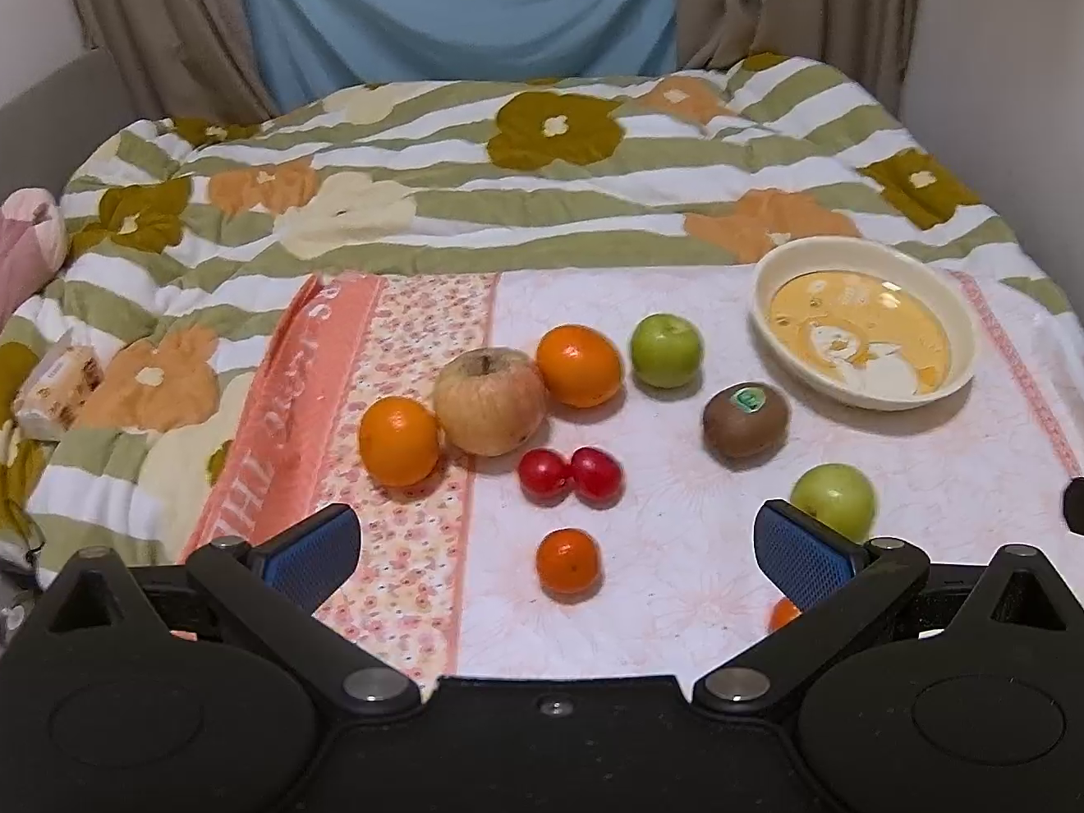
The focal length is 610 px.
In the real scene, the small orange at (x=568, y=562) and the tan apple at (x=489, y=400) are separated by 11.0 centimeters, point to point.
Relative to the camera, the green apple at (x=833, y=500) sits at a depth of 31.5 centimeters.
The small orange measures 3.6 centimeters across.
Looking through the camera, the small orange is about 32.0 centimeters away.
